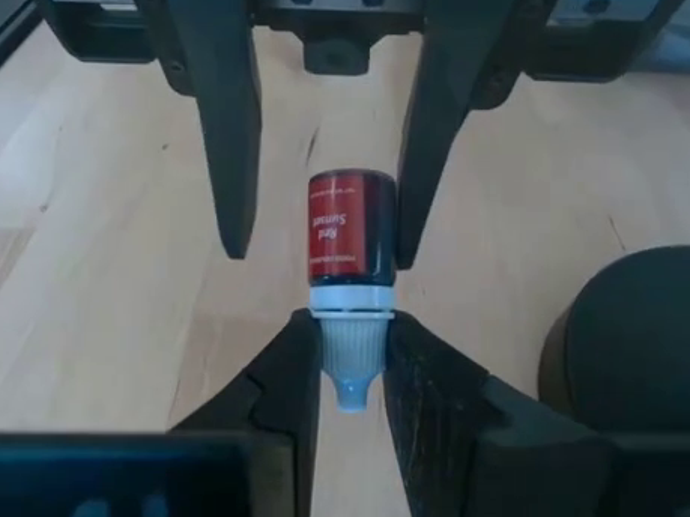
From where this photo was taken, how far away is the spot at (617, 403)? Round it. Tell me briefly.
About 17 cm.

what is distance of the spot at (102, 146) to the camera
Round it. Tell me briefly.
29 cm.

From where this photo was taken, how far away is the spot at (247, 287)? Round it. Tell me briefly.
Around 23 cm.

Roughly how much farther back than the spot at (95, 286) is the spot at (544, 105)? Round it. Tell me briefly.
Just about 11 cm.

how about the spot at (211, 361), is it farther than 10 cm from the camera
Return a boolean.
True

